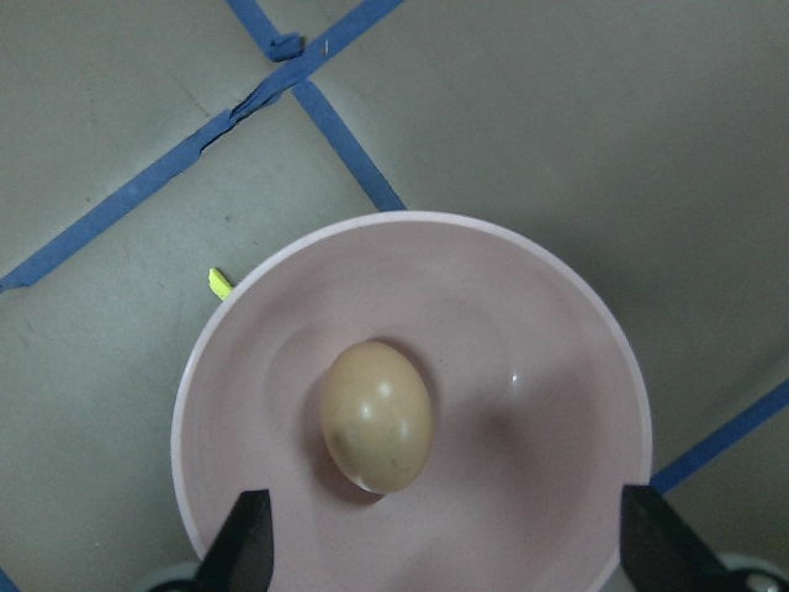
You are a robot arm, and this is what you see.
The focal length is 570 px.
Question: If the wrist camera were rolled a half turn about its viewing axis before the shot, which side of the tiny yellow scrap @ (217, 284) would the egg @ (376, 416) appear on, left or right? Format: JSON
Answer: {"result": "left"}

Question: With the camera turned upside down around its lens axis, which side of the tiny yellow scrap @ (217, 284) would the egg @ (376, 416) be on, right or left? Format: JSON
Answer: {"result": "left"}

